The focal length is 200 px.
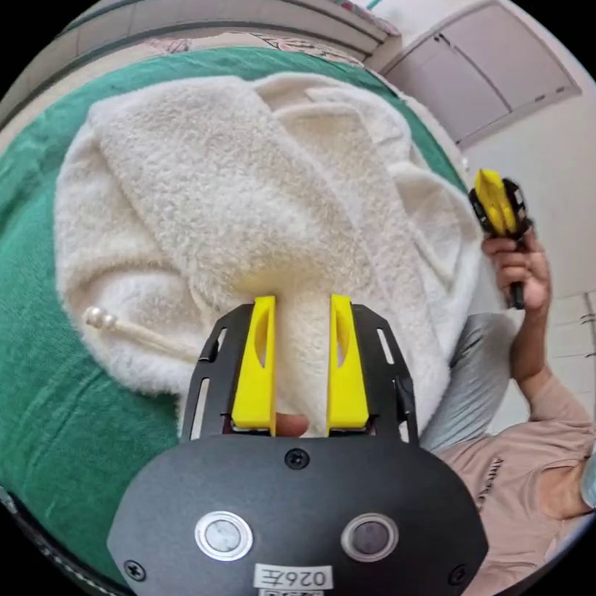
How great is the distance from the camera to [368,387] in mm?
71

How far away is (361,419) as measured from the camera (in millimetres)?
61

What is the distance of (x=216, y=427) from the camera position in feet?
0.192

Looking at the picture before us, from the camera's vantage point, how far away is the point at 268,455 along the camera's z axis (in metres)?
0.046

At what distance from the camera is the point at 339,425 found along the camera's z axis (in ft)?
0.201

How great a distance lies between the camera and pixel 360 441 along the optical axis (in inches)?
1.89

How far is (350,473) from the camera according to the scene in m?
0.041

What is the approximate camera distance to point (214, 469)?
0.041 metres

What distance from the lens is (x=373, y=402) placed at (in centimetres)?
6.6
